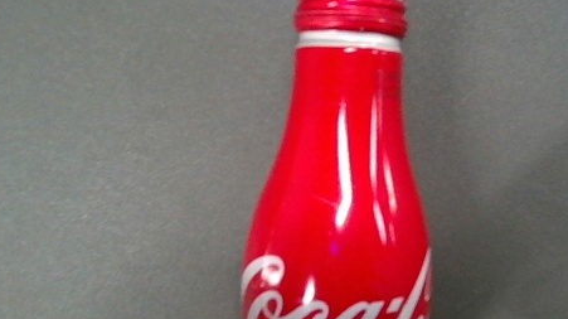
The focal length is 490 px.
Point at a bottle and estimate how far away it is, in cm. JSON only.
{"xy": [336, 266], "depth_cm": 11.4}
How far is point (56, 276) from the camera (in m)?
0.16
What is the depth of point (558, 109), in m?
0.15
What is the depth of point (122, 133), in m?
0.15
